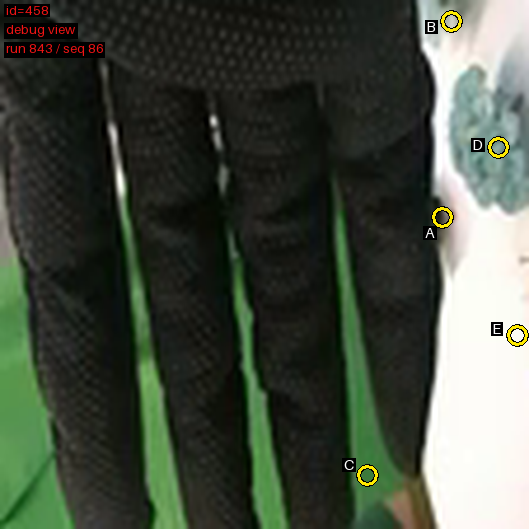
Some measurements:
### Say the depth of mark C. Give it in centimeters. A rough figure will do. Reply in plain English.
The image puts mark C at a depth of 129 cm.

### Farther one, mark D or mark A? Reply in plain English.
Comparing how far mark D and mark A are from the camera, the farther is mark A.

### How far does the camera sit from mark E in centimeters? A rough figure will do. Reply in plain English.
Along the camera's viewing axis, mark E is 28 cm out.

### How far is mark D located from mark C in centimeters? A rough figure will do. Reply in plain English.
Measured point to point, mark D and mark C are 111 cm apart.

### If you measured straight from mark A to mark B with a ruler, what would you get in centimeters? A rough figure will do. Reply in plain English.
Measured in 3D, the distance from mark A to mark B is 7 cm.

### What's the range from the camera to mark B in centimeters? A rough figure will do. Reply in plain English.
From the lens, mark B is about 29 cm away.

